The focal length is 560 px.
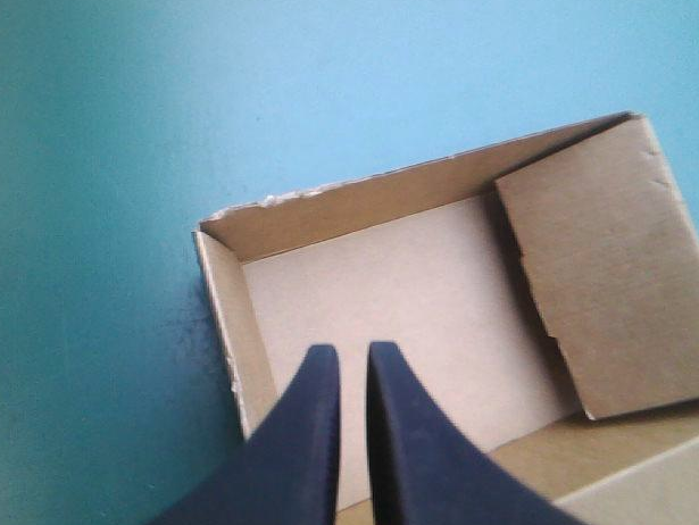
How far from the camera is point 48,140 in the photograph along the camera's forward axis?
385 mm

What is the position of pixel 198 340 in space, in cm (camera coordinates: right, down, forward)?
(-10.1, 5.2, 38.0)

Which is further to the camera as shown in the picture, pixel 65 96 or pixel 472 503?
pixel 65 96

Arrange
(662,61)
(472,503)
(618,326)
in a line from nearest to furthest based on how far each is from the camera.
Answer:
(472,503) < (618,326) < (662,61)

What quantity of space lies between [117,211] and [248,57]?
152mm

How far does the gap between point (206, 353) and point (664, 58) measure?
0.466 m

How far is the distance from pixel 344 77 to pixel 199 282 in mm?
194

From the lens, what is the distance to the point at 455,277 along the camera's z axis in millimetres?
422

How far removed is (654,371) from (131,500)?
322 mm

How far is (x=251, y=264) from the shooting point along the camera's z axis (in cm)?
39.4

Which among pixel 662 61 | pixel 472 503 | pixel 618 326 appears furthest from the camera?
pixel 662 61

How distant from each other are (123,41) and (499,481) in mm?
428

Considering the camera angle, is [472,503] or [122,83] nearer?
[472,503]

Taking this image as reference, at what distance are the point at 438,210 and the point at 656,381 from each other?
18.2cm

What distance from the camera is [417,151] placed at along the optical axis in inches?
17.20

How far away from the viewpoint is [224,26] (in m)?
0.425

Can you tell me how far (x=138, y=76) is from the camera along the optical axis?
0.405 metres

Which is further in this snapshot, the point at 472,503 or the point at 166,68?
the point at 166,68

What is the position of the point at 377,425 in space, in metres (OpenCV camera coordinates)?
(0.005, 0.028, 0.097)

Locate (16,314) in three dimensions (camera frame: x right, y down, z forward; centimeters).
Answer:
(-21.1, 3.3, 36.2)

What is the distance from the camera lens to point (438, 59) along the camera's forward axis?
17.94 inches

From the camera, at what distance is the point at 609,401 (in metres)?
0.358

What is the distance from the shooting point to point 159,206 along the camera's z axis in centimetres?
39.1
